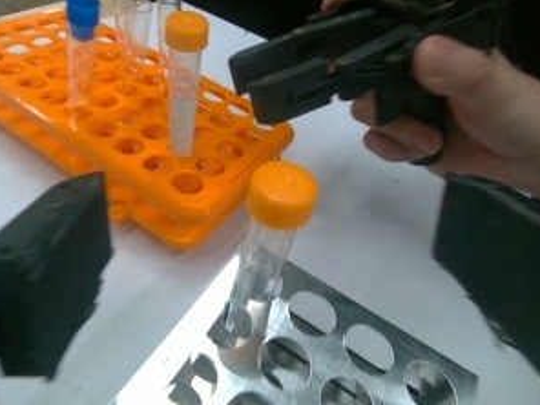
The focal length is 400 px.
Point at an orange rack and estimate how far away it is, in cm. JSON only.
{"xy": [174, 192], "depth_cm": 21.7}
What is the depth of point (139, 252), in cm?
24.4
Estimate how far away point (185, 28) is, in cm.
18.3
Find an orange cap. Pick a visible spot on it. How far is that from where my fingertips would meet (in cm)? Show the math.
Where the fingertips would meet: at (265, 212), depth ≈ 11.4 cm
Orange cap: at (283, 185), depth ≈ 11.8 cm
Ahead = object depth - fingertip depth = 11.8 - 11.4 = 0.4 cm
Right of the fingertips ≈ 0.6 cm
Down from the fingertips ≈ -0.8 cm
Distance = √(ahead² + right² + down²) = √(0.4² + 0.6² + (-0.8)²) = 1.1 cm
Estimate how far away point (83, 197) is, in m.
0.08
